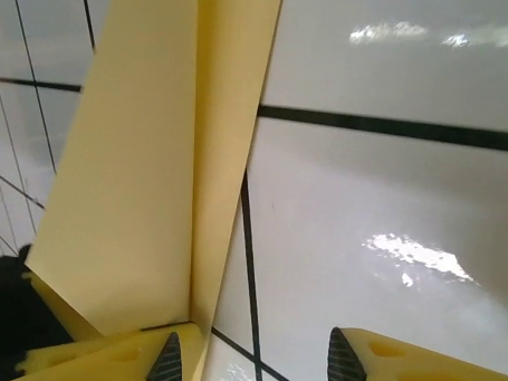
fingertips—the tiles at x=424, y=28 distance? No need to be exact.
About 3 inches straight-line.
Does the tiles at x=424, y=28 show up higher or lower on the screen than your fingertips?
The tiles at x=424, y=28 is higher in the shot.
